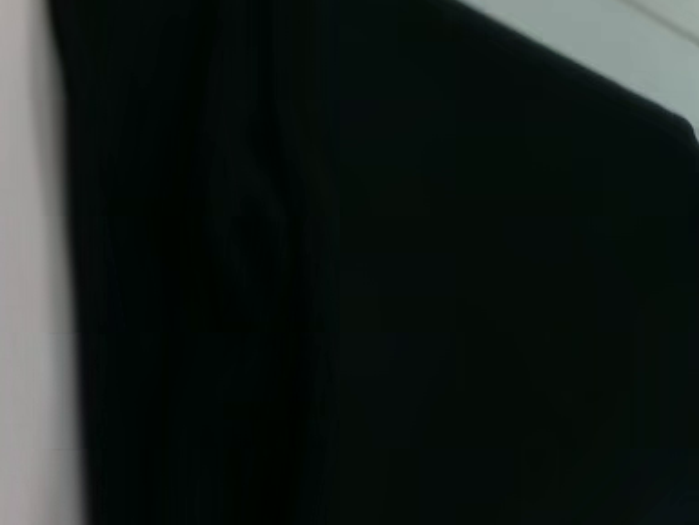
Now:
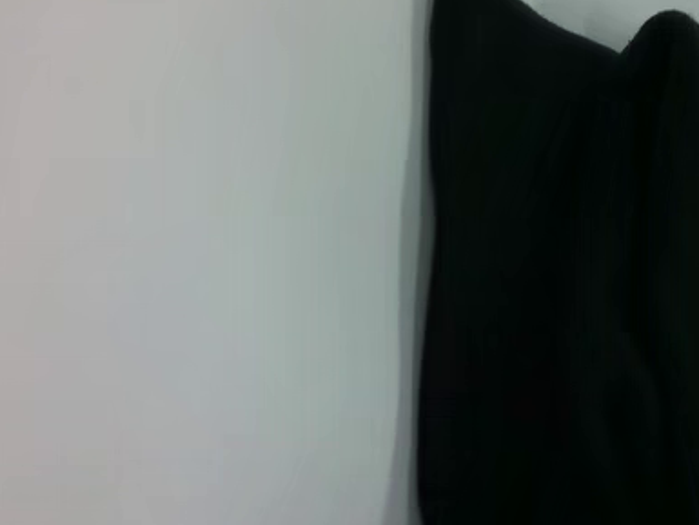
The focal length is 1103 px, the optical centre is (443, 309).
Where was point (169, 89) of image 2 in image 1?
out of view
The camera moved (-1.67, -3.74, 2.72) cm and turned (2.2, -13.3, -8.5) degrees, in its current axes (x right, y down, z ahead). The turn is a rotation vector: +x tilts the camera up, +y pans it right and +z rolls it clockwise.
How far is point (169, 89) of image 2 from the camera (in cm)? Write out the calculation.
Same point in image 1: out of view, so can't triangulate
Depth ~ 20.7 cm
